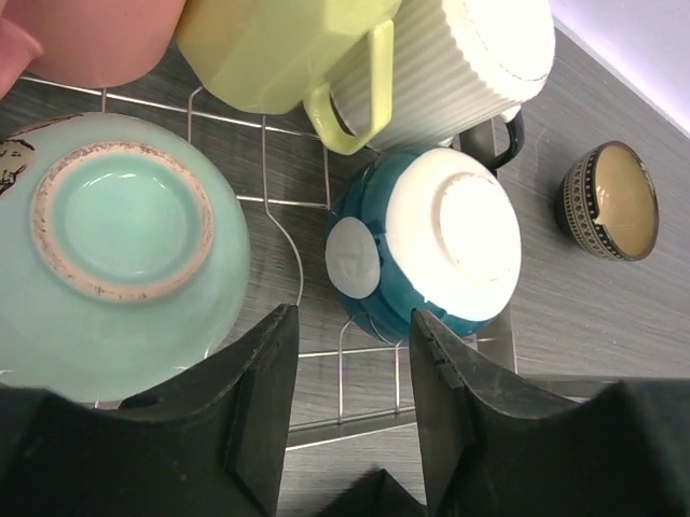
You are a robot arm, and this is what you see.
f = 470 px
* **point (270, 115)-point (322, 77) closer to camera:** point (322, 77)
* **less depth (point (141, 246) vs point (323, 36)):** point (141, 246)
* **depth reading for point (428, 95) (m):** 0.224
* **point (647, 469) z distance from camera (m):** 0.031
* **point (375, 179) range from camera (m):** 0.233
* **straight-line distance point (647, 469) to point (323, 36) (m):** 0.189
